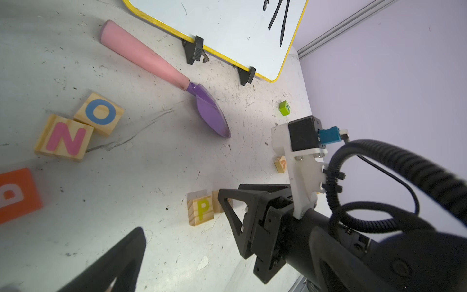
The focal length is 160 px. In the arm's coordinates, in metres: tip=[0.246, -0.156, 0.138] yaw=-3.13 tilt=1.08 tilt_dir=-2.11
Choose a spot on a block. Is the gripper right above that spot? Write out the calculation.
Block: pixel (281, 164)
Spot straight below the gripper: (149, 227)
Offset right in the image: about 0.277 m
Offset up in the image: about 0.114 m
Image right, in the arm's axes = (cos(yaw), sin(yaw)) = (cos(-3.13), sin(-3.13)) = (-1.000, -0.012)
Image up, in the arm's axes = (-sin(yaw), cos(yaw)) = (0.012, -1.000)
Move = offset right * image right + offset up * image up = 0.277 * (-1.000, -0.012) + 0.114 * (0.012, -1.000) = (-0.276, -0.117) m
Goal = tip + move = (0.246, -0.156) + (-0.276, -0.117) = (-0.030, -0.273) m
Length of the move = sqrt((-0.276)^2 + (-0.117)^2) = 0.300 m
Lined up (within 0.02 m)? 0.300 >= 0.02, so no
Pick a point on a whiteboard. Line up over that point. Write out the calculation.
Whiteboard: pixel (227, 25)
Spot straight below the gripper: (149, 227)
Offset right in the image: about 0.055 m
Offset up in the image: about 0.290 m
Image right, in the arm's axes = (cos(yaw), sin(yaw)) = (cos(-3.13), sin(-3.13)) = (-1.000, -0.012)
Image up, in the arm's axes = (-sin(yaw), cos(yaw)) = (0.012, -1.000)
Move = offset right * image right + offset up * image up = 0.055 * (-1.000, -0.012) + 0.290 * (0.012, -1.000) = (-0.052, -0.291) m
Goal = tip + move = (0.246, -0.156) + (-0.052, -0.291) = (0.194, -0.447) m
Length of the move = sqrt((-0.052)^2 + (-0.291)^2) = 0.296 m
Lined up before moving (within 0.02 m)? 0.296 >= 0.02, so no
